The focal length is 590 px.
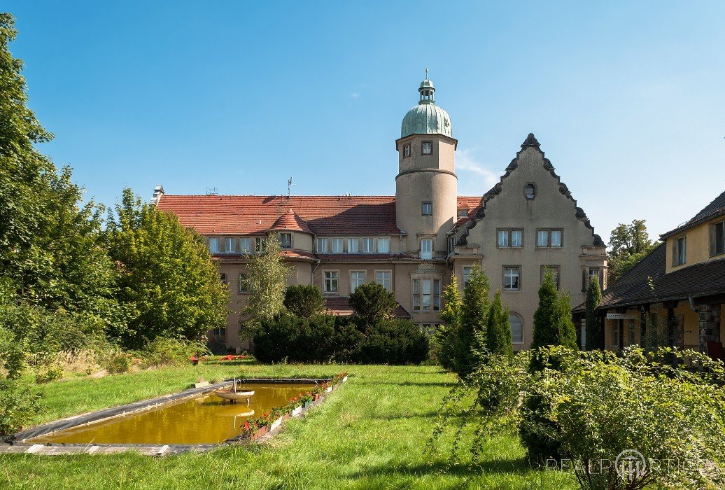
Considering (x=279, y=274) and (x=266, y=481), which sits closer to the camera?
(x=266, y=481)

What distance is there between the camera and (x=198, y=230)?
1729 inches

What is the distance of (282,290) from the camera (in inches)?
1467

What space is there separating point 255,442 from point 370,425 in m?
3.08

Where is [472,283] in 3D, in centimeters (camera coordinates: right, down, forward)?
(402, 139, 2141)

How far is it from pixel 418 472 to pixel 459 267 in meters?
32.1

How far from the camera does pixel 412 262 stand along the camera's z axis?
43031mm

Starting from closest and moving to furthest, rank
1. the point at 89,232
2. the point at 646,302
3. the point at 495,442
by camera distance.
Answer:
the point at 495,442, the point at 646,302, the point at 89,232

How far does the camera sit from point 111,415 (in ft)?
47.6

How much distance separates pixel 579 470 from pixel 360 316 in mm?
26846

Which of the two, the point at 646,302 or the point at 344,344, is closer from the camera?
the point at 646,302

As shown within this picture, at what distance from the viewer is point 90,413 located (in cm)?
1423

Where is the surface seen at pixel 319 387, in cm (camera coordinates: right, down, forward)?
(-136, 449, 1850)

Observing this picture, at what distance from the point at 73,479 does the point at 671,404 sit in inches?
300

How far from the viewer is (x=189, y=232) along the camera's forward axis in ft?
128

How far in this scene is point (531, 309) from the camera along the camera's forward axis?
39281 mm

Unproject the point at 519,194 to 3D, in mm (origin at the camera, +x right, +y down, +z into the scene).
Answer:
(10727, -3464, 40031)

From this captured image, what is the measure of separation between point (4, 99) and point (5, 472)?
18.4m

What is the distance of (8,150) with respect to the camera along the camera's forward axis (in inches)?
889

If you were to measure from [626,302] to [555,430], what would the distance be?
17.7 metres

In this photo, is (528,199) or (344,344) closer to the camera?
(344,344)

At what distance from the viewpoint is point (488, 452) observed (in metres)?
9.52

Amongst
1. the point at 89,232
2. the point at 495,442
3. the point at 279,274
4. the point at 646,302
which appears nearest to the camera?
the point at 495,442
